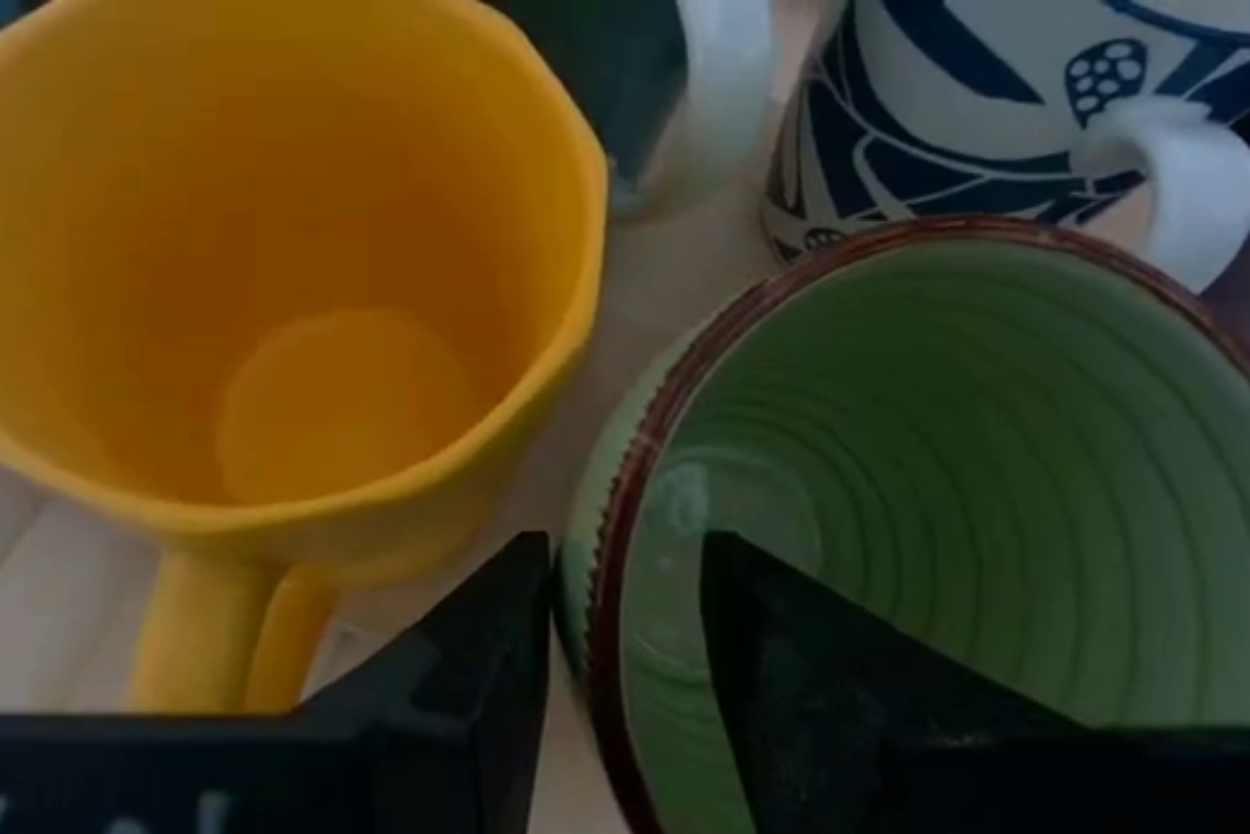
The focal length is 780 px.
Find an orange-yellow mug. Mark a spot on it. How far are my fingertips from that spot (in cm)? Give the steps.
Where the fingertips would meet: pixel (640, 577), depth ≈ 11.0 cm
Orange-yellow mug: pixel (243, 227), depth ≈ 15.7 cm
Forward = object depth - fingertip depth = 15.7 - 11.0 = 4.7 cm
Right of the fingertips ≈ -7.6 cm
Down from the fingertips ≈ -6.3 cm
Straight-line distance = √(forward² + right² + down²) = √(4.7² + (-7.6)² + (-6.3)²) = 10.9 cm
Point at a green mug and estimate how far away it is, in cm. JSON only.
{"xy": [965, 412], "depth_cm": 12.2}
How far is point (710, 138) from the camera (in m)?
0.13
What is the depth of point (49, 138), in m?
0.11
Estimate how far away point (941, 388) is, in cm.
12.1
